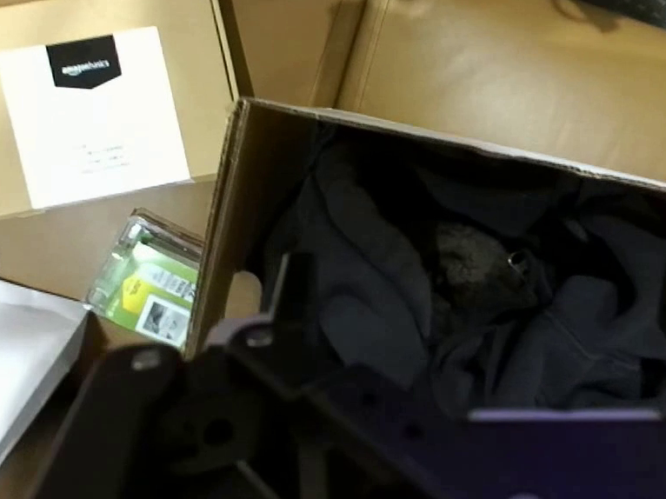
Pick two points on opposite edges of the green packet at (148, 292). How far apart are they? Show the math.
Physical span: about 9.5 cm
Endpoints: (130, 329), (180, 229)
Span in pixels = sqrt((180 - 130)^2 + (329 - 229)^2) = 112 px
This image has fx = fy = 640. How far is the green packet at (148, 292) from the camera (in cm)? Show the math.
Depth = focal length * physical span / span in pixels = 640 * 9.5 / 112 = 54.3 cm
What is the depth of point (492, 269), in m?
0.41
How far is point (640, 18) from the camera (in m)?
1.06
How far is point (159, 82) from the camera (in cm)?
52.4
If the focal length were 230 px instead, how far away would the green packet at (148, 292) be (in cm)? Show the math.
Depth = focal length * physical span / span in pixels = 230 * 9.5 / 112 = 19.5 cm
